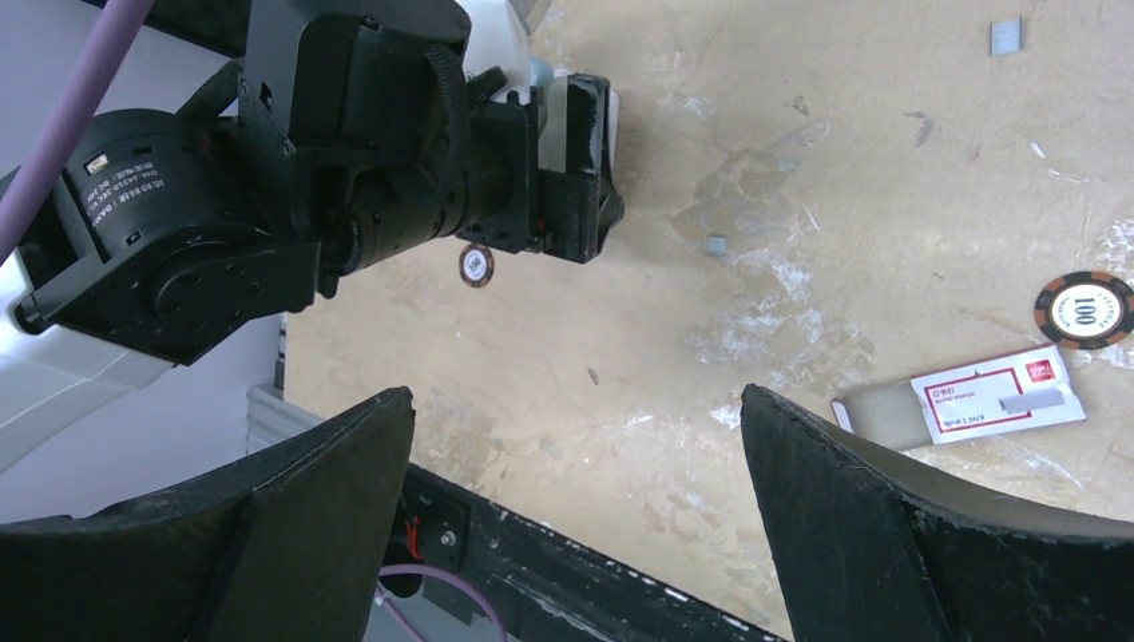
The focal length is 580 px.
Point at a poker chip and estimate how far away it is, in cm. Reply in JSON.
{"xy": [1085, 304], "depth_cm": 28.8}
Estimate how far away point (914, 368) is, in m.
0.334
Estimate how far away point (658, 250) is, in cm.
41.8
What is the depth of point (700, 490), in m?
0.415
